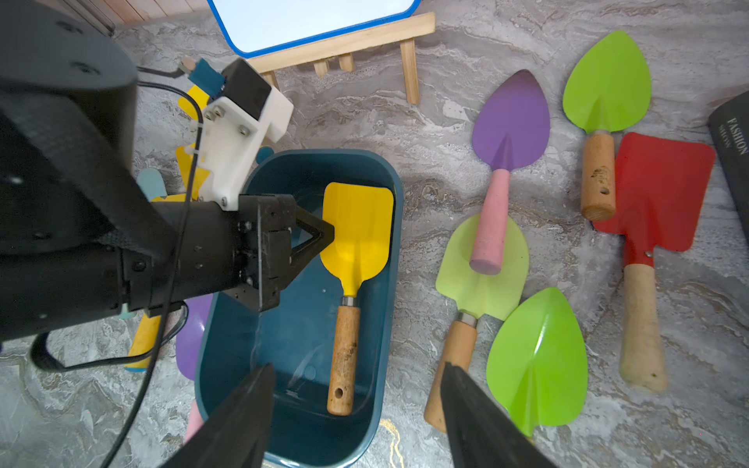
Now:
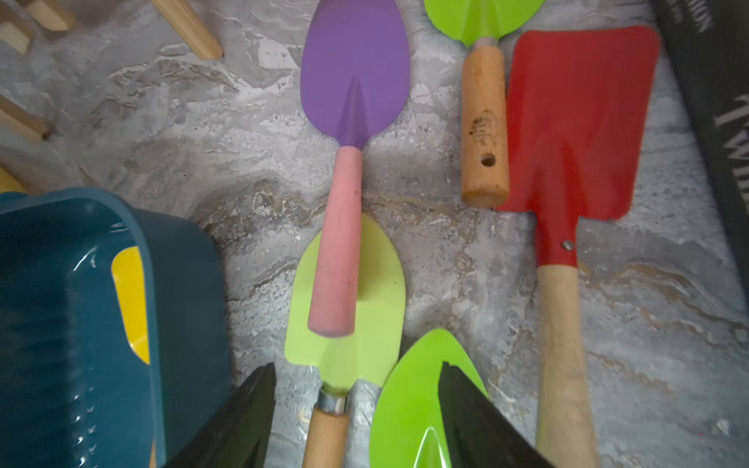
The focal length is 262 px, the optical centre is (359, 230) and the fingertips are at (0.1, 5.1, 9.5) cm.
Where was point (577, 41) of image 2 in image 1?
[662, 144]
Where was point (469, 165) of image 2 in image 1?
[590, 192]
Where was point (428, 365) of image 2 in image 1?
[542, 308]
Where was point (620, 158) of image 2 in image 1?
[686, 216]
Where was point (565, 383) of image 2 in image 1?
[643, 325]
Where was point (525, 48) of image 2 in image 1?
[627, 141]
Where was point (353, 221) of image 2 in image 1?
[505, 210]
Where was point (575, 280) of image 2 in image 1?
[652, 275]
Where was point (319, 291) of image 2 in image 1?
[484, 240]
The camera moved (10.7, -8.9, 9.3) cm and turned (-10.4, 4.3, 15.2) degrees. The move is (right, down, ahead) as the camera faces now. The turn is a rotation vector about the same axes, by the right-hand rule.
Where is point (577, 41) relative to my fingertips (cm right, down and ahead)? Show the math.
Same point in image 1: (662, 144)
Lens distortion: small, but non-square pixels can throw off triangulation
Depth ≈ 13.9 cm
Right of the camera ≈ 11.7 cm
Down from the camera ≈ -9.4 cm
From the fingertips = (right, down, depth) - fingertips = (11.7, -9.4, 13.9) - (0.1, 5.1, 9.5) = (11.6, -14.5, 4.4) cm
If I closed now, would that point be between the fingertips? no
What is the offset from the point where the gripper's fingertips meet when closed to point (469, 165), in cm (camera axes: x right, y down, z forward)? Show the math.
Same point in image 1: (590, 192)
Lens distortion: small
Without the rotation = (590, 192) rotated by (10.4, -4.3, -15.2) degrees = (547, 88)
Parallax in x = 547 - 469 = 78 px
Pixels from centre = 547 - 359 = 188 px
Depth = (focal length * move right - pixels from centre * move ahead) / parallax = (262 * 10.7 - 188 * 9.3) / 78 = (2803.4 - 1748.4) / 78 = 1055 / 78 = 13.5 cm
Right of the camera ≈ 5.7 cm
Down from the camera ≈ -3.1 cm
From the fingertips = (right, down, depth) - fingertips = (5.7, -3.1, 13.5) - (0.1, 5.1, 9.5) = (5.6, -8.2, 4.0) cm
If I closed now, would that point be between the fingertips? no
